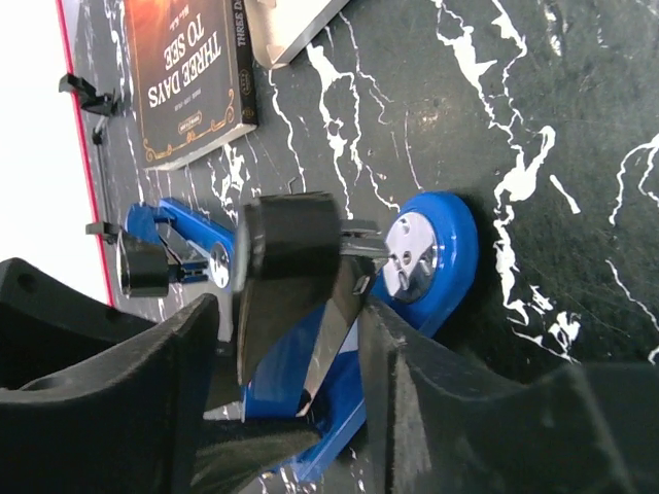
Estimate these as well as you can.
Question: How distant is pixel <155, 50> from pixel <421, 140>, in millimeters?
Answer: Measured point to point, pixel <421, 140> and pixel <155, 50> are 249 millimetres apart.

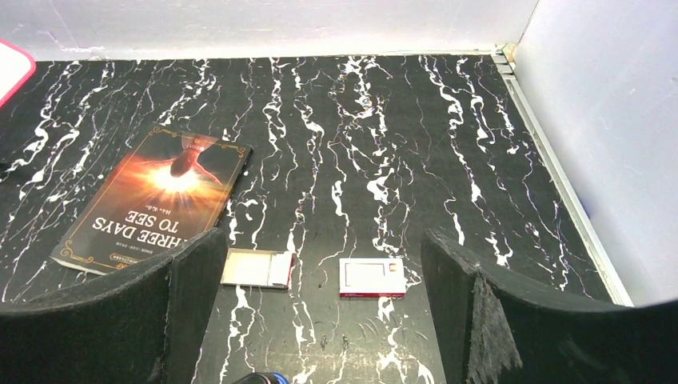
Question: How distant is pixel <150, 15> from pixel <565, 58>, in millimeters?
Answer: Measured point to point, pixel <565, 58> and pixel <150, 15> are 653 millimetres apart.

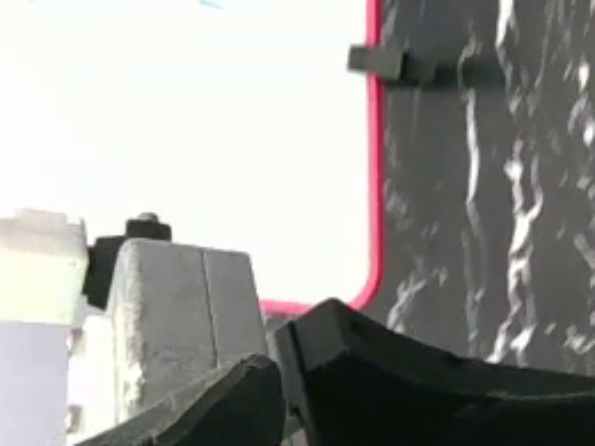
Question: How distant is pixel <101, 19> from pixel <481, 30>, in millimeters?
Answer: Measured point to point, pixel <481, 30> and pixel <101, 19> are 203 millimetres apart.

